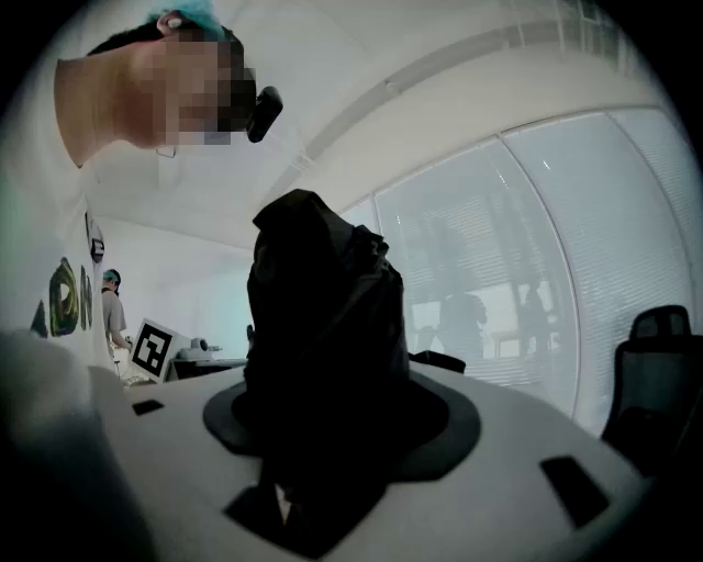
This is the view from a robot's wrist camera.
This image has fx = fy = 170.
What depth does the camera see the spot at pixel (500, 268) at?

0.75 meters

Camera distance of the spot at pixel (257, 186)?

2.33 meters

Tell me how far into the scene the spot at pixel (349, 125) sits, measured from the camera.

1.72 meters

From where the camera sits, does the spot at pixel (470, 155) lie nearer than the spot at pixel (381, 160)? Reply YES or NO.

YES

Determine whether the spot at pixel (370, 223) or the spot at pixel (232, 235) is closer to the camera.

the spot at pixel (370, 223)

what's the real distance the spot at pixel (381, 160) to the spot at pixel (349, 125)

0.95 meters

